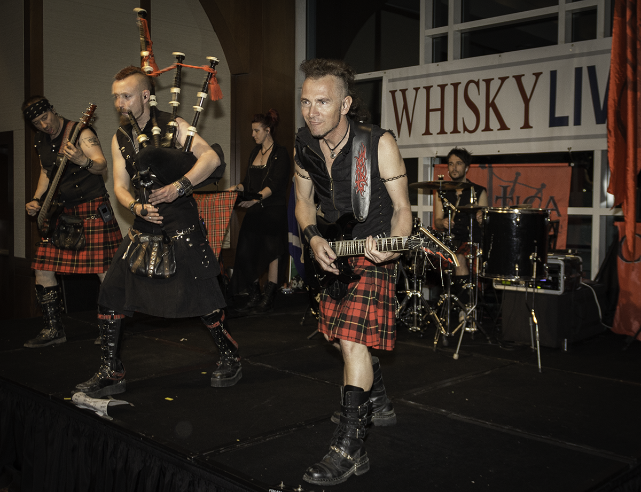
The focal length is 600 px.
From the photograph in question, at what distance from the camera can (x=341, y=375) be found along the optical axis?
155 inches

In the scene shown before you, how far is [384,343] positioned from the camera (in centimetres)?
260

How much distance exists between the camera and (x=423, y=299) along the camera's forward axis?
199 inches

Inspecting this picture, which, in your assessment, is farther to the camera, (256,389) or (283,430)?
(256,389)

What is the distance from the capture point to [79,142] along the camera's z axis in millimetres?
4375

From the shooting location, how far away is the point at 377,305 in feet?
8.52

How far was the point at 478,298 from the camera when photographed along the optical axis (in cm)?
589

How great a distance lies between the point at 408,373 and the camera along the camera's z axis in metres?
4.04

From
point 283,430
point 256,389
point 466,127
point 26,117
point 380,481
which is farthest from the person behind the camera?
point 466,127

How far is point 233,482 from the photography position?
7.67 ft

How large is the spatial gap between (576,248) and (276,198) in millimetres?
3050

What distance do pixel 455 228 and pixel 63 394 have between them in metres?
3.57

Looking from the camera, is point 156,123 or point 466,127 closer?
point 156,123

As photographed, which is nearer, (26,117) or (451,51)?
(26,117)

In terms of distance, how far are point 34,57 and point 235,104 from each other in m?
2.48

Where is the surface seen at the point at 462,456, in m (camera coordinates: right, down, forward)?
(0.61, 0.91, 2.61)

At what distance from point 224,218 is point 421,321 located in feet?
6.86

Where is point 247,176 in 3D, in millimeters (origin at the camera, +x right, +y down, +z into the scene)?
(-766, -735, 6328)

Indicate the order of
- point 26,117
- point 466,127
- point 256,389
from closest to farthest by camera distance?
point 256,389, point 26,117, point 466,127

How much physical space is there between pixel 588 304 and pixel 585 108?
1871 mm

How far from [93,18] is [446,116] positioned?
4.04 meters

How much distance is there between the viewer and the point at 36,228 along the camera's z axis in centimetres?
635

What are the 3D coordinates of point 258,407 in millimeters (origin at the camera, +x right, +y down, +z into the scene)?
(-332, 871, 3242)
